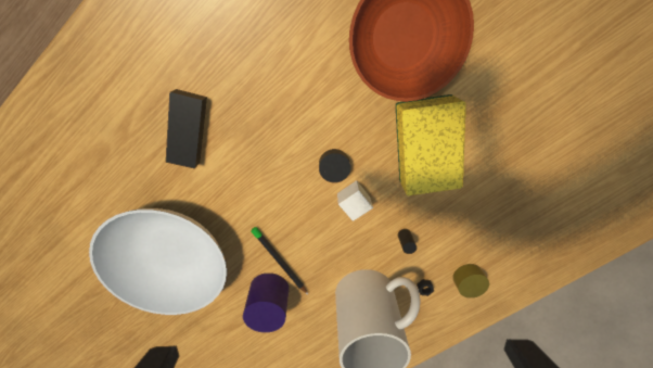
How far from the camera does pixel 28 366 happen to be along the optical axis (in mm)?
504

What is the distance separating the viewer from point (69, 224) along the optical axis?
39.9cm

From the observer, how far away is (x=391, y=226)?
40.9 cm

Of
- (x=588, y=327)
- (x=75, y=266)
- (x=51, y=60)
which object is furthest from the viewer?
(x=588, y=327)

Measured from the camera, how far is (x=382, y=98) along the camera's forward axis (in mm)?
342

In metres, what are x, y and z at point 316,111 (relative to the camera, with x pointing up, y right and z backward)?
(0.074, -0.010, -0.346)

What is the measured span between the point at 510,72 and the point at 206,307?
460 mm

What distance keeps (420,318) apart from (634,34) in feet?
1.32

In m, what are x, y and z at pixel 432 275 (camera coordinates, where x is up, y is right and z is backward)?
(-0.120, 0.139, -0.444)

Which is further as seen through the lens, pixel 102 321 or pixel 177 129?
pixel 102 321

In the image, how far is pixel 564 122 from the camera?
356mm

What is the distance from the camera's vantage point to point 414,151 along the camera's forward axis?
12.95 inches

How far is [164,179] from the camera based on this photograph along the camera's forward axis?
1.234ft

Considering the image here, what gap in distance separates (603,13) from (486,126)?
0.14 meters

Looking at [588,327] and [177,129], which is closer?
[177,129]

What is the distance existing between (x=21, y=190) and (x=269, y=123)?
0.29m

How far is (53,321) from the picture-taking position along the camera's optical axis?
0.47 meters
